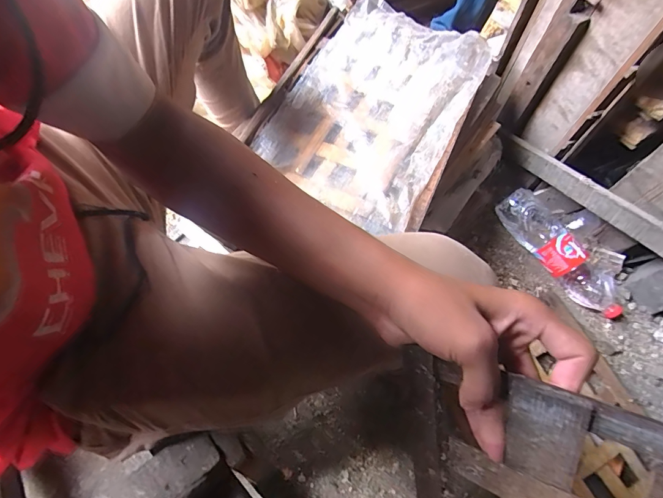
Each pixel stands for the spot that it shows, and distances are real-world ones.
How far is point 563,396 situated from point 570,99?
0.69 meters

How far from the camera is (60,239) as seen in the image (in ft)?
0.93

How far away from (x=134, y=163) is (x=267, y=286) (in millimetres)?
149

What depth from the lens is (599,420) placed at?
0.631ft

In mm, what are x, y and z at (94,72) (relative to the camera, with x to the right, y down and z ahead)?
(-163, -122, 255)

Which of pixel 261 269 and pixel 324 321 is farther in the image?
pixel 261 269

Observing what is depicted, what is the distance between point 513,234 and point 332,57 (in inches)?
21.77

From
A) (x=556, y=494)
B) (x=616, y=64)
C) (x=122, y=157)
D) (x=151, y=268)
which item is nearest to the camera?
(x=556, y=494)

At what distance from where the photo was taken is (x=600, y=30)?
591mm

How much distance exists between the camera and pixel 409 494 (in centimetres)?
66.7

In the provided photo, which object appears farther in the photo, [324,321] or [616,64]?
[616,64]

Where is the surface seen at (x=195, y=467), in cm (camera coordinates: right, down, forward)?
(-13.3, 21.4, 35.6)

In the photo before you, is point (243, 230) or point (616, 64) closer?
point (243, 230)

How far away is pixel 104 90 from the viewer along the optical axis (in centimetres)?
26.2

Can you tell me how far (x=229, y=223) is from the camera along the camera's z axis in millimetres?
298

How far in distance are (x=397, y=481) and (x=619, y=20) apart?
874 mm

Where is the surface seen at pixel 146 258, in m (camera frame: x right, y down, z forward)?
(-0.184, 0.009, 0.365)

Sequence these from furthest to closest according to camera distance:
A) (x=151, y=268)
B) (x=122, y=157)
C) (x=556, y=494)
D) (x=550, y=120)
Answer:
1. (x=550, y=120)
2. (x=151, y=268)
3. (x=122, y=157)
4. (x=556, y=494)

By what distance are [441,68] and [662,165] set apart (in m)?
0.43

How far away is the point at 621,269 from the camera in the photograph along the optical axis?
0.82m

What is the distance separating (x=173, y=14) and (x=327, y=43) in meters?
0.37

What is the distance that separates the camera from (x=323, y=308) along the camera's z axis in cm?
29.6

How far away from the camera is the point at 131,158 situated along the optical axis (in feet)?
0.99
